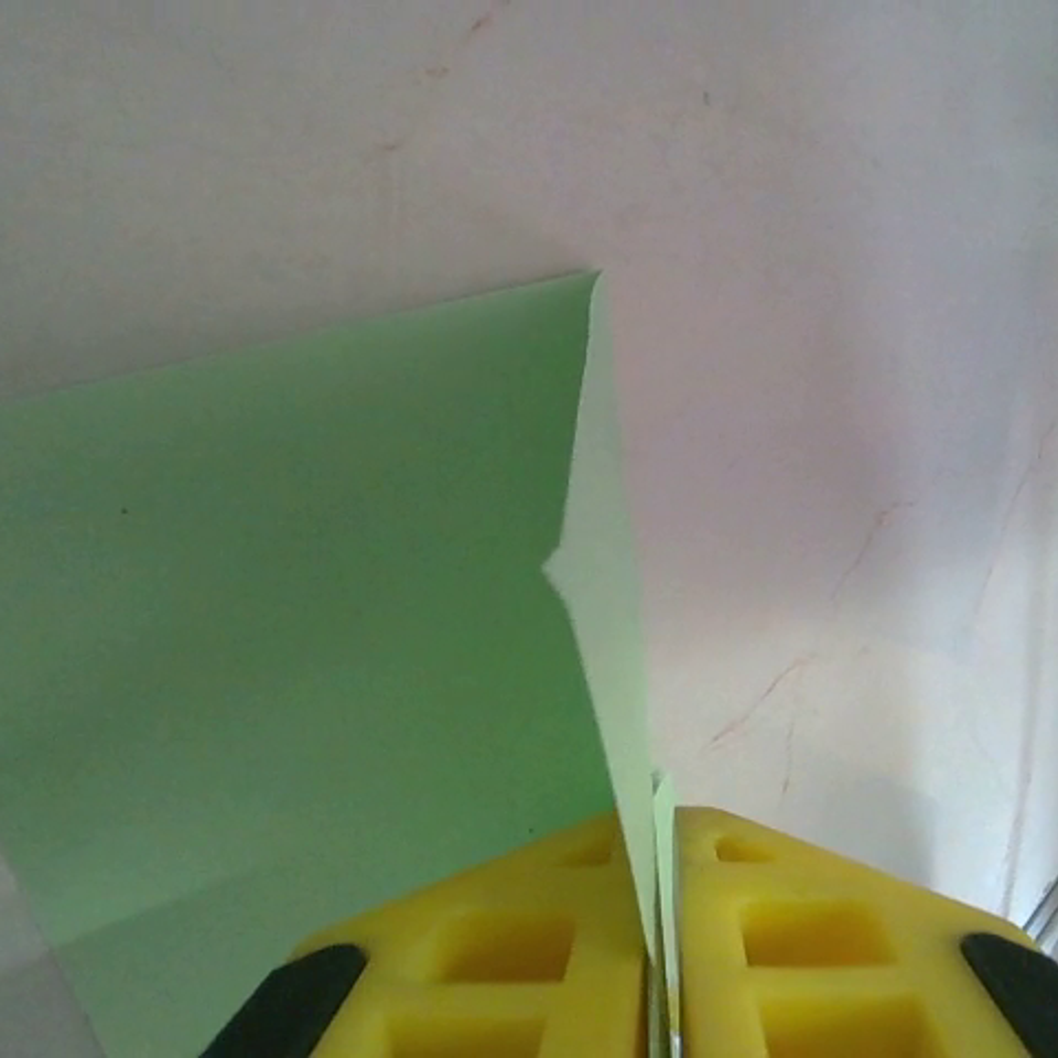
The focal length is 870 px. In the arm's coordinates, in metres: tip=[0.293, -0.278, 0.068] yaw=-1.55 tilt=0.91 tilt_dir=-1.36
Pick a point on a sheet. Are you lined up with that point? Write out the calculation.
Sheet: at (274, 640)
Spot straight below the gripper: (392, 714)
Offset right in the picture ≈ -0.015 m
Offset up in the picture ≈ 0.016 m
Picture right, in the arm's axes = (cos(yaw), sin(yaw)) = (cos(-1.55), sin(-1.55)) = (0.021, -1.000)
Picture up, in the arm's axes = (-sin(yaw), cos(yaw)) = (1.000, 0.021)
Move = offset right * picture right + offset up * picture up = -0.015 * (0.021, -1.000) + 0.016 * (1.000, 0.021) = (0.016, 0.015) m
Goal = tip + move = (0.293, -0.278) + (0.016, 0.015) = (0.309, -0.263) m
Distance to move = sqrt(0.016^2 + 0.015^2) = 0.022 m
Lined up (within 0.02 m)? 0.022 >= 0.02, so no
